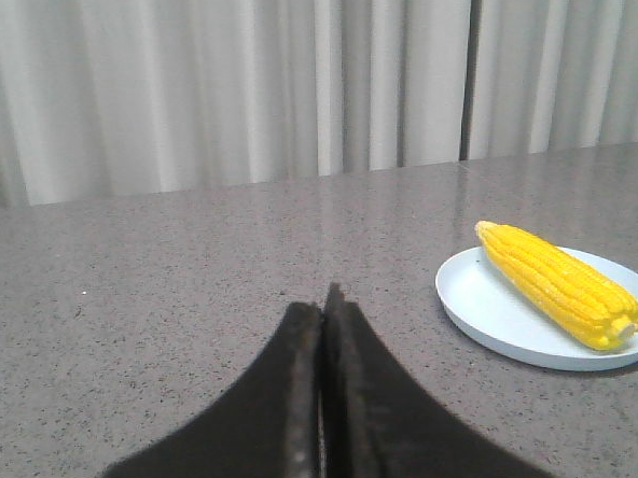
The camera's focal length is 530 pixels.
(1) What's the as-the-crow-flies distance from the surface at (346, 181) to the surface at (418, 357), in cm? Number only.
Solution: 43.7
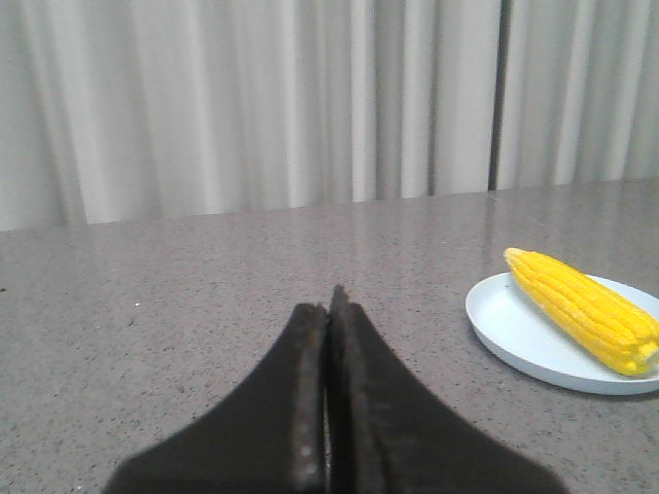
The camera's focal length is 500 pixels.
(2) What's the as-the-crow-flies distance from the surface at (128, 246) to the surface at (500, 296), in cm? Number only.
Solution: 47.4
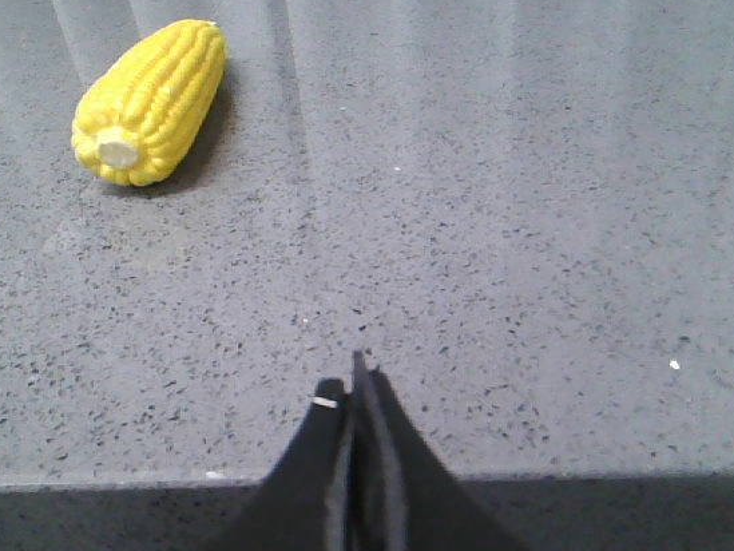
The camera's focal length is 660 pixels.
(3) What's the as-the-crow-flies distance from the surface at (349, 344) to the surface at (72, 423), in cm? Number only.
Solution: 8.5
